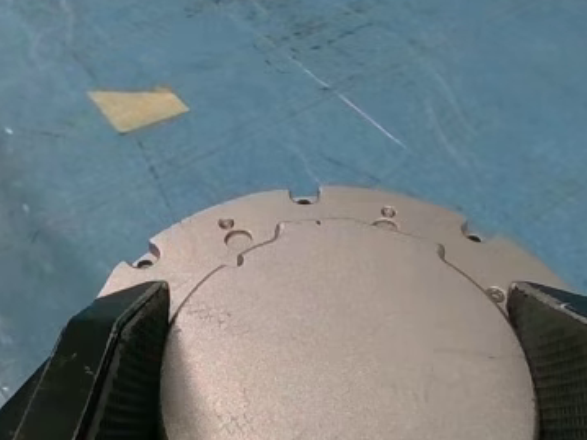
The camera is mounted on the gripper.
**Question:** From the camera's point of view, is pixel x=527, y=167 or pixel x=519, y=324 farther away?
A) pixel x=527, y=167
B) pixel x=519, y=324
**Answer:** A

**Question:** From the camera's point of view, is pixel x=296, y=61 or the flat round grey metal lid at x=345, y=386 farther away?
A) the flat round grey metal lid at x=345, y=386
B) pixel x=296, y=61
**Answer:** B

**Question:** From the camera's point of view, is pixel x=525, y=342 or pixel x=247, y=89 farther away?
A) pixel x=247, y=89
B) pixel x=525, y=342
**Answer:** A

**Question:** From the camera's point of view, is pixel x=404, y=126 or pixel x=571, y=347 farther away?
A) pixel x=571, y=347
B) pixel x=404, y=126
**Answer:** B

